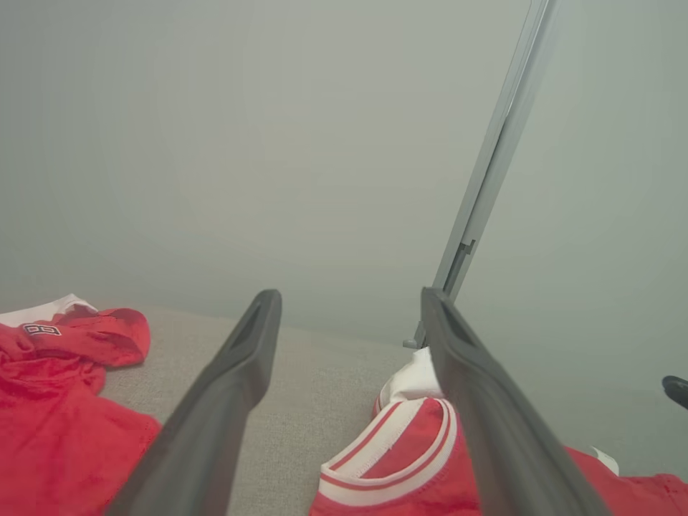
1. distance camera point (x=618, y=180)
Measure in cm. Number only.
74.2
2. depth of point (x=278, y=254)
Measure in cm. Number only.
71.4
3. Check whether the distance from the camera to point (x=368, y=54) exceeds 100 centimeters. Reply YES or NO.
NO.
